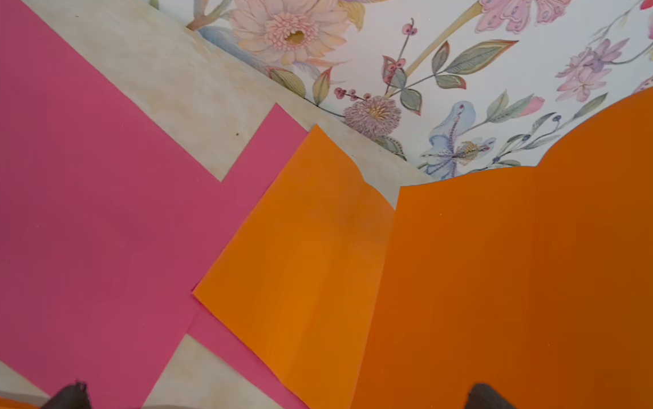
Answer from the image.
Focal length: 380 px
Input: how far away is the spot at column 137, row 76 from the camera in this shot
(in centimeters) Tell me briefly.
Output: In this image, the depth of the spot at column 137, row 76 is roughly 35.1 cm.
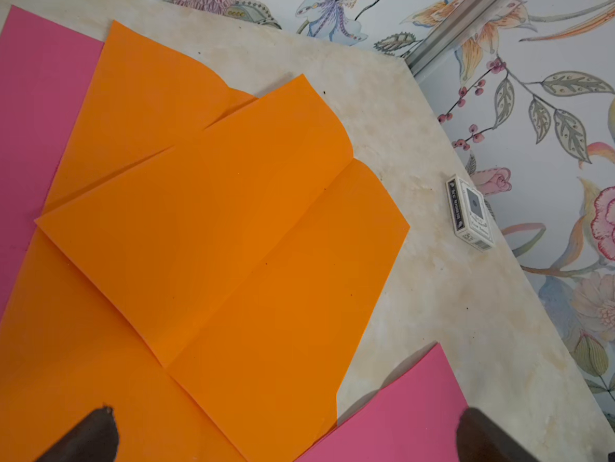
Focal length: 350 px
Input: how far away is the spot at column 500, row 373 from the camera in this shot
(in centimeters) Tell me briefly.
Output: In this image, the depth of the spot at column 500, row 373 is roughly 41.4 cm.
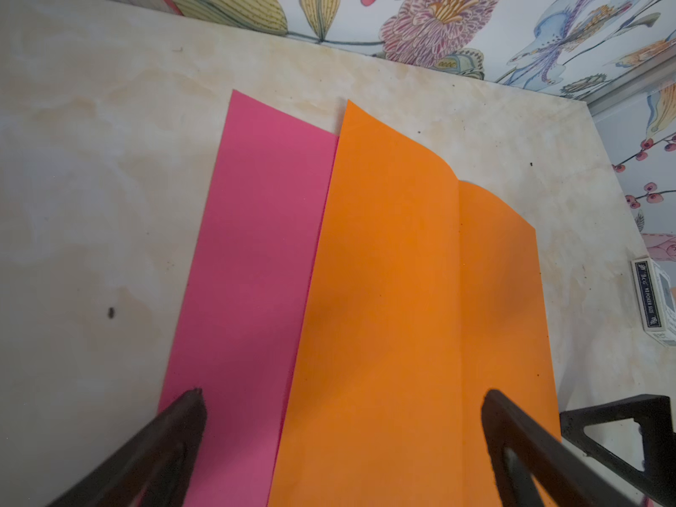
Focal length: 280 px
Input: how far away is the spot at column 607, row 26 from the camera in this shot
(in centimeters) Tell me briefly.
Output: In this image, the depth of the spot at column 607, row 26 is roughly 28.1 cm.
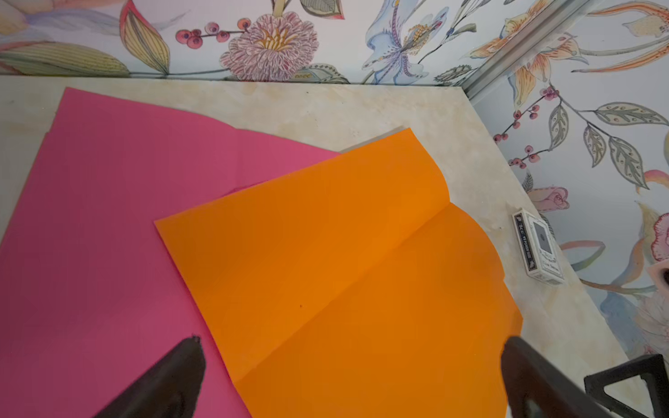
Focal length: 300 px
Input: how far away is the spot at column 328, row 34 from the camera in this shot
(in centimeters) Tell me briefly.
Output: In this image, the depth of the spot at column 328, row 34 is roughly 28.4 cm.
